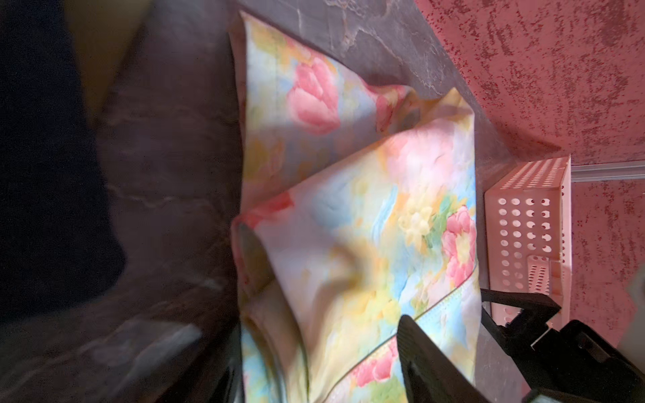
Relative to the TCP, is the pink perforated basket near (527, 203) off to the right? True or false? True.
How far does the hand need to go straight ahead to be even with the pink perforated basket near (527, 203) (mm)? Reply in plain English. For the fingertips to be even with the pink perforated basket near (527, 203), the arm must advance 208 mm.
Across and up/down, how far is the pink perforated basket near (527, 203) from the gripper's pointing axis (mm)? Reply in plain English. In the gripper's frame, pointing the fingers straight at the pink perforated basket near (527, 203) calls for a shift of 281 mm to the right and 55 mm down.
